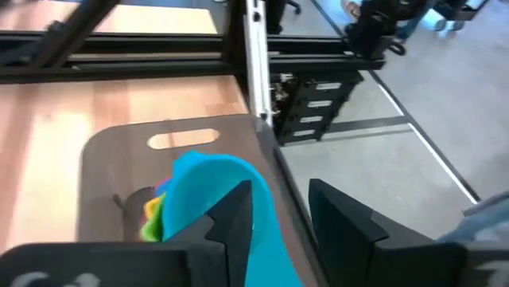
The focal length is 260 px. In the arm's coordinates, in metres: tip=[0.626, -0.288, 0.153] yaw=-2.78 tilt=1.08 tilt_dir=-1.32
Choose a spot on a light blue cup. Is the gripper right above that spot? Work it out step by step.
Light blue cup: pixel (271, 266)
Where the gripper would land: (235, 279)
Error right in the image ≈ 0.016 m
Error up in the image ≈ -0.007 m (measured in the arm's xy plane; from this camera angle, the point appears above the landing spot)
Image right, in the arm's axes = (cos(yaw), sin(yaw)) = (cos(-2.78), sin(-2.78)) = (-0.935, -0.354)
Image up, in the arm's axes = (-sin(yaw), cos(yaw)) = (0.354, -0.935)
Move = error right × image right + error up × image up = 0.016 × (-0.935, -0.354) + (-0.007) × (0.354, -0.935) = (-0.017, 0.001) m
Target = tip + move = (0.626, -0.288) + (-0.017, 0.001) = (0.609, -0.287) m
Distance to move = √((-0.017)² + 0.001²) = 0.017 m
Lined up (within 0.02 m)? 0.017 < 0.02, so yes
